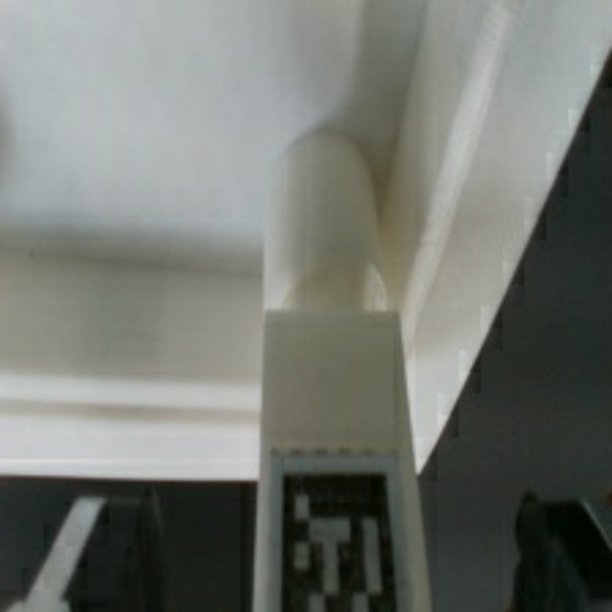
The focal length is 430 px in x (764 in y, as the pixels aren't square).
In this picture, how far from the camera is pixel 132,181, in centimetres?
I'd say 11.6 cm.
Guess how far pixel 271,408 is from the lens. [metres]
0.084 m, roughly.
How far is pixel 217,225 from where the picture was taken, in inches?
Looks like 4.9 in.
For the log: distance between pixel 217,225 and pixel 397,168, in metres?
approx 0.052 m
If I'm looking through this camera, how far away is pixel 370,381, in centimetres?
It's 8.7 cm away.
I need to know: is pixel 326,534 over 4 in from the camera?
No.
